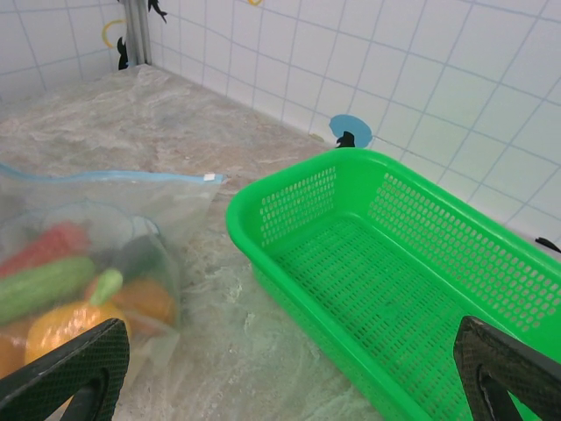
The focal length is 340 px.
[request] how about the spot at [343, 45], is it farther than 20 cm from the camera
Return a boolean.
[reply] true
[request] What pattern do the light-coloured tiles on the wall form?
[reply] A grid of squares
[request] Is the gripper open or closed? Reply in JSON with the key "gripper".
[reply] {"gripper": "open"}
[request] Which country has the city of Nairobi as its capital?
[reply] Nairobi is the capital of Kenya.
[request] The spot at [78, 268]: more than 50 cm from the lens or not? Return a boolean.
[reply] false
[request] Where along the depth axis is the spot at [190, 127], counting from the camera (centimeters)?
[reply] 64.0
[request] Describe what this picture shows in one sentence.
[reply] Between two dark gripper fingers, an empty green plastic basket sits on a mottled stone-like surface beside a clear bag of colourful produce-like items, with a white tiled wall behind.
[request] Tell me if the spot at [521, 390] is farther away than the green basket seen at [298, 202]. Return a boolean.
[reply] false
